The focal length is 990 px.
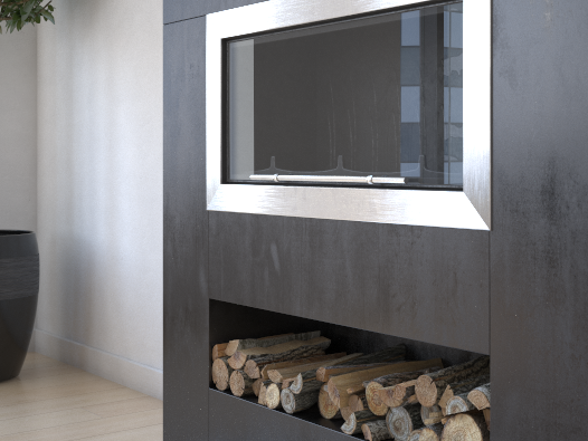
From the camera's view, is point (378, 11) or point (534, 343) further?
point (378, 11)

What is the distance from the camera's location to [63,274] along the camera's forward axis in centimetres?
421

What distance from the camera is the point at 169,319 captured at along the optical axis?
279 cm

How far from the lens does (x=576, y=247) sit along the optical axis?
5.34 ft

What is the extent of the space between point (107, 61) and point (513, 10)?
2376 millimetres

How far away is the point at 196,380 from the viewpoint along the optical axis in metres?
2.68

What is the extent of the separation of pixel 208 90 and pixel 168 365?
2.56 ft

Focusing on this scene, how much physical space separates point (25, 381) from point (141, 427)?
87cm

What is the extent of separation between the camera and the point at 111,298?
12.6 ft

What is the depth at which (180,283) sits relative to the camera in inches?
108

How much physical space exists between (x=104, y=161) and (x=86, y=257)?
41cm

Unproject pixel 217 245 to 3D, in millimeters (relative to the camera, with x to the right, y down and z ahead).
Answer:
(-194, 62, 2574)

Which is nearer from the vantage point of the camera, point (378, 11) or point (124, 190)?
point (378, 11)

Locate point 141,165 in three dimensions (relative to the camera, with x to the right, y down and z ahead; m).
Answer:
(-0.54, -0.20, 3.61)

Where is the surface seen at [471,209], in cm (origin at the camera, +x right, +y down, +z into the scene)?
(33, -2, 182)

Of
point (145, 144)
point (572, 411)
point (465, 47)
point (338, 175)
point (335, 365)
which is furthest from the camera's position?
point (145, 144)

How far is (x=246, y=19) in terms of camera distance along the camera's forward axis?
2.42 metres

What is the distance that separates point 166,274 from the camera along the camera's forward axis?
280 centimetres

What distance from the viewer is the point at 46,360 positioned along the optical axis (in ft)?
13.9

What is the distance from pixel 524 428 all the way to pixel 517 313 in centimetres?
20

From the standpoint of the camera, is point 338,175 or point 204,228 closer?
point 338,175

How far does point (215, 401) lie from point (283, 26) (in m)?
0.98

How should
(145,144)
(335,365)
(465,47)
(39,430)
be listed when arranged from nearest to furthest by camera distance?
1. (465,47)
2. (335,365)
3. (39,430)
4. (145,144)
